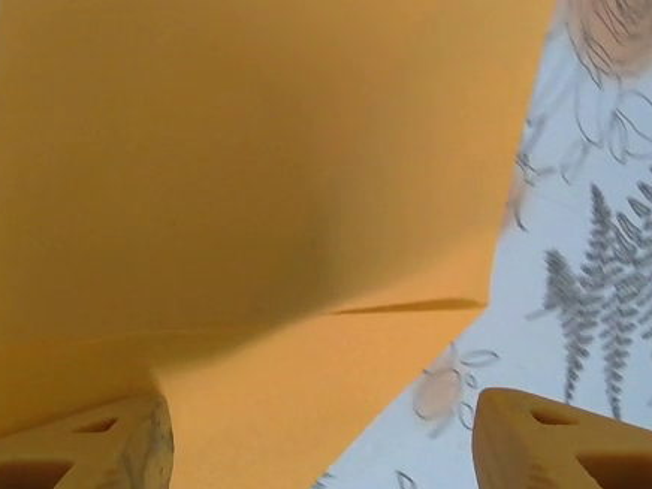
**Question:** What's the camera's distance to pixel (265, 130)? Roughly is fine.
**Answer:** 90 mm

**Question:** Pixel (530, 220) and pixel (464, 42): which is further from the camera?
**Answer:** pixel (530, 220)

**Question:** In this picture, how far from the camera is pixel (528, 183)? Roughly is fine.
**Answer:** 127 mm

